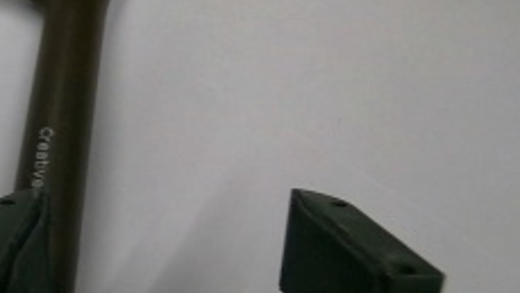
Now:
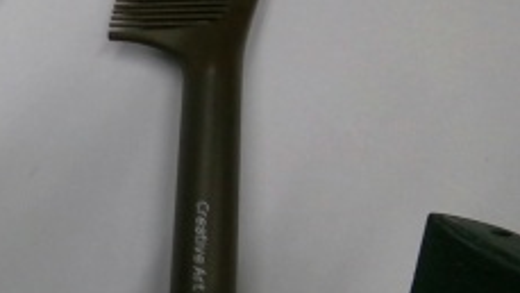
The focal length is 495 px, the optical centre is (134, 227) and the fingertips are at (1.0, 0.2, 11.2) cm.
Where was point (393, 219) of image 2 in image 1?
[253, 171]
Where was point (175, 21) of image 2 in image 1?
out of view
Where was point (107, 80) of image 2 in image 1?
out of view
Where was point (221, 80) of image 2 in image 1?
[79, 19]
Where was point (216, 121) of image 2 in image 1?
[70, 57]
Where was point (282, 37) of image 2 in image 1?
out of view
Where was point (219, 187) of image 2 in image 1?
[68, 118]
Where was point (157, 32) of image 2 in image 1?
out of view
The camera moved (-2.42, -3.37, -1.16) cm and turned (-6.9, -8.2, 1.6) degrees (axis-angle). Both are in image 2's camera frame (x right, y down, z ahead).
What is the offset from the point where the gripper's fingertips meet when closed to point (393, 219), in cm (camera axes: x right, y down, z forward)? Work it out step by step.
Same point in image 1: (253, 171)
Lens distortion: small
Corrected for the turn = (253, 171) rotated by (6.9, 8.2, -1.6) degrees = (332, 101)
Parallax in y = 101 − 219 = -118 px
Pixels from centre = 101 − 227 = -126 px
Depth = (focal length × move down − pixels from centre × move ahead) ÷ parallax = (495 × (-3.37) − (-126) × (-1.16)) ÷ (-118) = (-1668.15 − 146.16) ÷ (-118) = -1814.31 ÷ (-118) = 15.4 cm
Right of the camera = (x − centre x) × depth ÷ focal length = (393 − 134) × 15.4 ÷ 495 = 8.1 cm
Down from the camera = (y − centre y) × depth ÷ focal length = (219 − 227) × 15.4 ÷ 495 = -0.2 cm
Offset = (right, down, depth) − fingertips = (8.1, -0.2, 15.4) − (1.0, 0.2, 11.2) = (7.1, -0.4, 4.2) cm
Would the fingertips close on that exact spot? no
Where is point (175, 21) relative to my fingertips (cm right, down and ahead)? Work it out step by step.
Same point in image 1: out of view, so can't triangulate
Estimated depth ≈ 16.3 cm
Right of the camera = (x − centre x) × depth ÷ focal length = (175 − 134) × 16.3 ÷ 495 = 1.4 cm
Down from the camera = (y − centre y) × depth ÷ focal length = (21 − 227) × 16.3 ÷ 495 = -6.8 cm
Offset = (right, down, depth) − fingertips = (1.4, -6.8, 16.3) − (1.0, 0.2, 11.2) = (0.4, -7.0, 5.1) cm
Would the fingertips close on that exact spot? no
